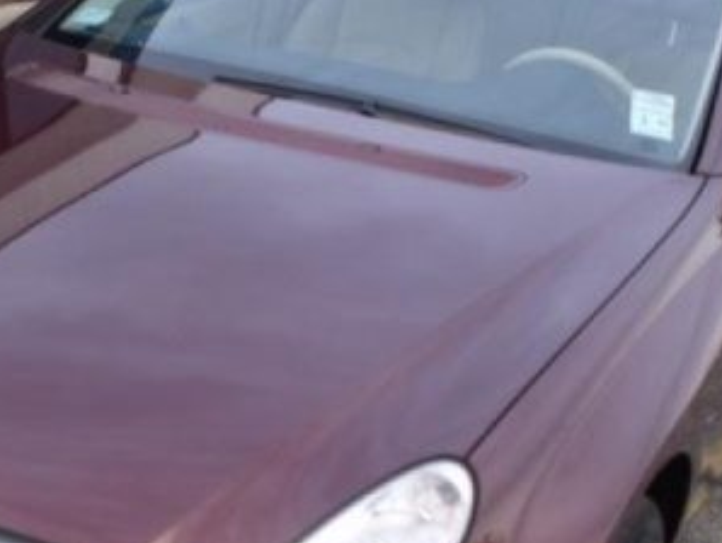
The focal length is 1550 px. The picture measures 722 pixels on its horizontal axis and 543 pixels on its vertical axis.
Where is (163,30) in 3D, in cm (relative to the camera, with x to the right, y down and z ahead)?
(-45, -55, 356)

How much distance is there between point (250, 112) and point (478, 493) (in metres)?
1.27

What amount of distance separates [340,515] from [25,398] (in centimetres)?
48

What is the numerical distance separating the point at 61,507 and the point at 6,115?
1330 millimetres

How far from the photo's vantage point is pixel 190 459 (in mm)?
2068

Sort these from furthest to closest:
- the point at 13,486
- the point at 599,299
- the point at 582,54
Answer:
the point at 582,54 > the point at 599,299 > the point at 13,486

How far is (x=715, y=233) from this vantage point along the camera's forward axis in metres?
2.96

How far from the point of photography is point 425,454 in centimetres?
214

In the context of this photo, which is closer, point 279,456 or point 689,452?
point 279,456

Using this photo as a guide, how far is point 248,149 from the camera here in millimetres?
2983

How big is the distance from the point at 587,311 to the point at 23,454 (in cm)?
96

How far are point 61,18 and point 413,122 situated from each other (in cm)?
102

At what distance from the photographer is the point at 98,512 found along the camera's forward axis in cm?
199

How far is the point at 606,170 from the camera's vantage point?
3.03 metres

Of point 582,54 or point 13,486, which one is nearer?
point 13,486

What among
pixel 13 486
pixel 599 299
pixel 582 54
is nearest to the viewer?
pixel 13 486

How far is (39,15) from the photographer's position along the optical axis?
3.76m

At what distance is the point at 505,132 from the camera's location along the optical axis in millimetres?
3181

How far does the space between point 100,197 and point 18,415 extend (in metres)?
0.72

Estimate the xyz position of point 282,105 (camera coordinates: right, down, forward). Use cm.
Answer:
(-16, -34, 322)

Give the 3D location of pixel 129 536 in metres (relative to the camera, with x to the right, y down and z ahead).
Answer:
(-0.30, 0.34, 1.97)

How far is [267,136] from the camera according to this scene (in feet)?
10.00
